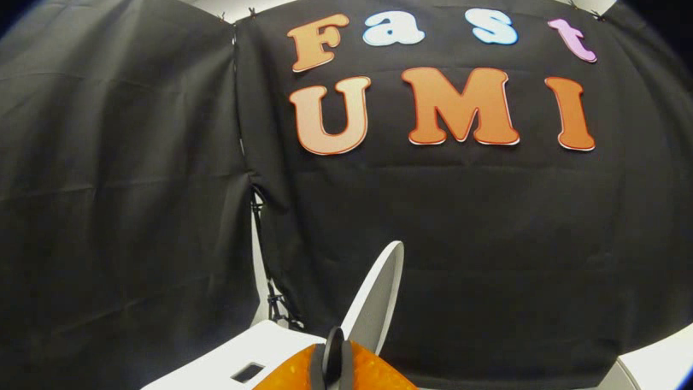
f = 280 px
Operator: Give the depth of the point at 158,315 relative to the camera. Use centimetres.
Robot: 75.0 centimetres
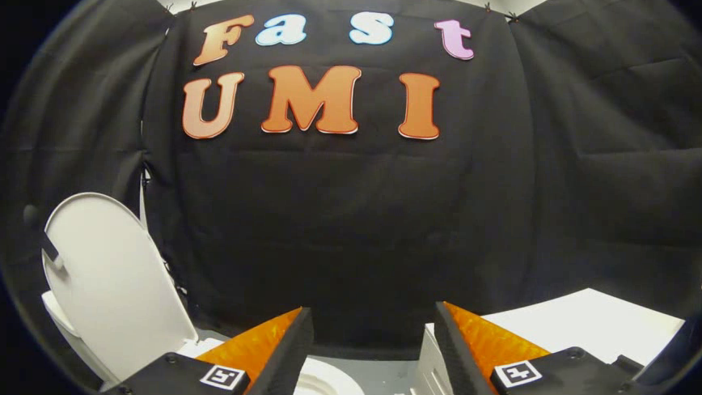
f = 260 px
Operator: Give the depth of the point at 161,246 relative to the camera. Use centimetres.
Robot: 118.5 centimetres
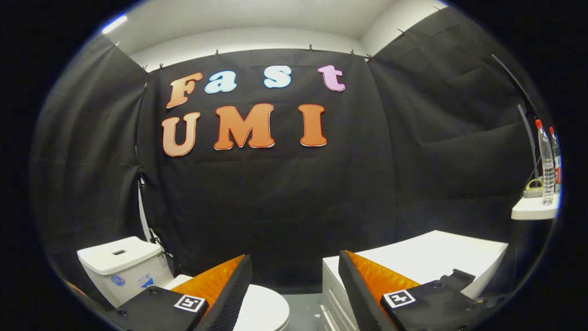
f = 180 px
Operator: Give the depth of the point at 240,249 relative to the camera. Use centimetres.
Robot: 105.5 centimetres
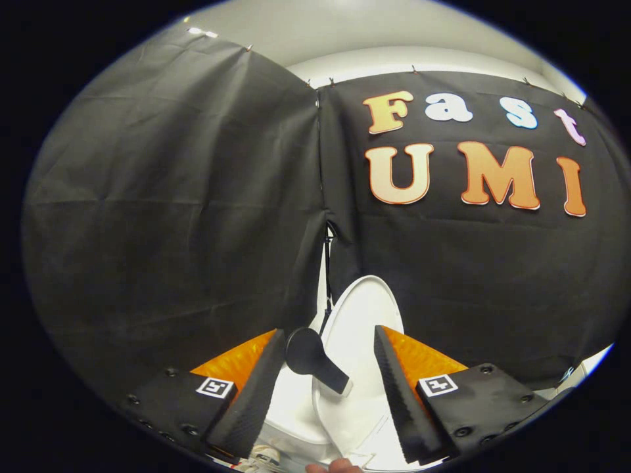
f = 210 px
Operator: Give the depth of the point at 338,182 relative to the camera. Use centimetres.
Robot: 111.6 centimetres
